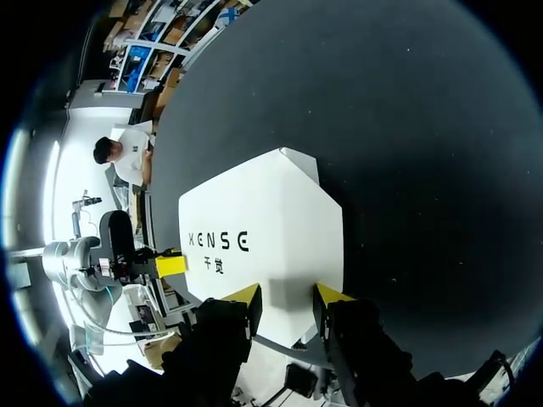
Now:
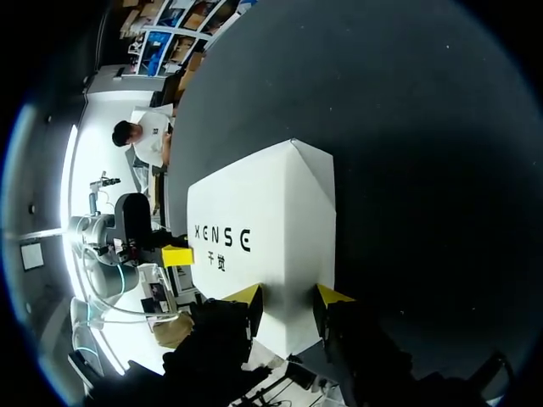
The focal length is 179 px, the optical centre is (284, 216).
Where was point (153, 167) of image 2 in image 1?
[134, 186]
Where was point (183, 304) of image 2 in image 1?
[172, 325]
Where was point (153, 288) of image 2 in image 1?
[140, 311]
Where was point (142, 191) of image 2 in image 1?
[124, 210]
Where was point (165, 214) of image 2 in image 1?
[147, 233]
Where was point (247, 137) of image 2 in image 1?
[235, 147]
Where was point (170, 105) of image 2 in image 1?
[150, 122]
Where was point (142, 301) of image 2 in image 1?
[131, 324]
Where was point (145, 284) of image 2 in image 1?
[132, 307]
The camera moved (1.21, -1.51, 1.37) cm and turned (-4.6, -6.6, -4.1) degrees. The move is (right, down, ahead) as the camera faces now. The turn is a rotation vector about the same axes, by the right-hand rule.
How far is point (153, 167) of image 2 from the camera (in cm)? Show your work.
Same point in image 1: (134, 186)
Lens distortion: too large to triangulate
Depth by eye ≈ 121.5 cm
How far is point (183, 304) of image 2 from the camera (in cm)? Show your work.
Same point in image 1: (172, 325)
Lens distortion: too large to triangulate
Depth by eye ≈ 210.4 cm
